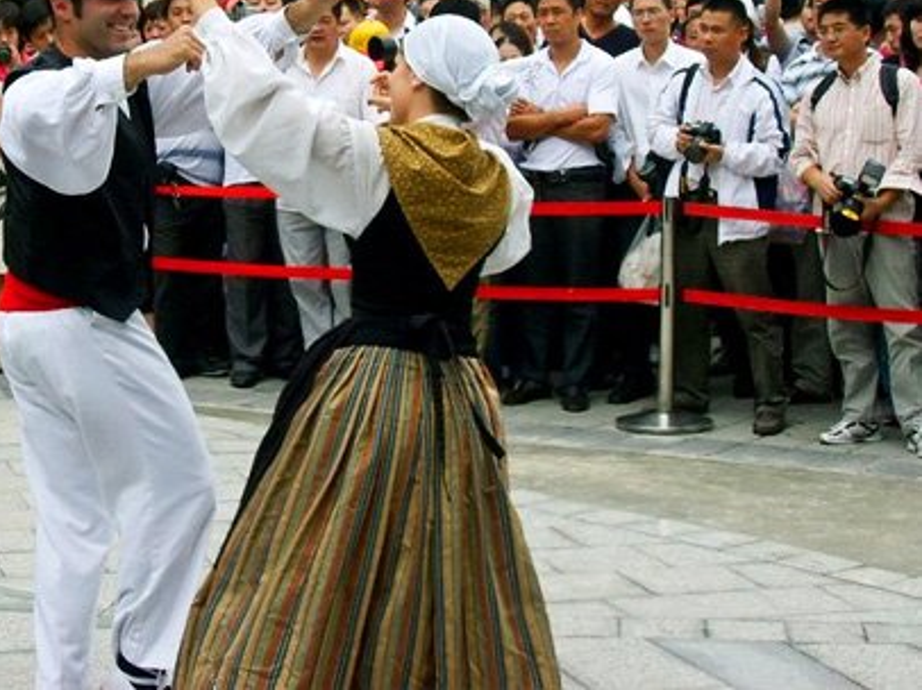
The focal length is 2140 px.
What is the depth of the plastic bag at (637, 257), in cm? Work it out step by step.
Edges: (646, 217), (646, 289)
Physical size ≈ 32.6 cm
Size in pixels = 289 - 217 = 72 px
Depth = focal length * physical size / size in pixels = 2140 * 32.6 / 72 = 968.9 cm
